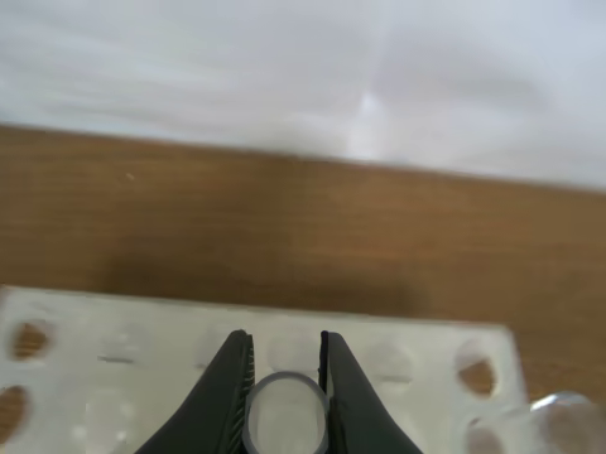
point (418, 48) depth from viewpoint: 0.236 meters
estimated depth of point (229, 122): 0.284 meters
point (246, 238) distance to camera: 0.263 meters
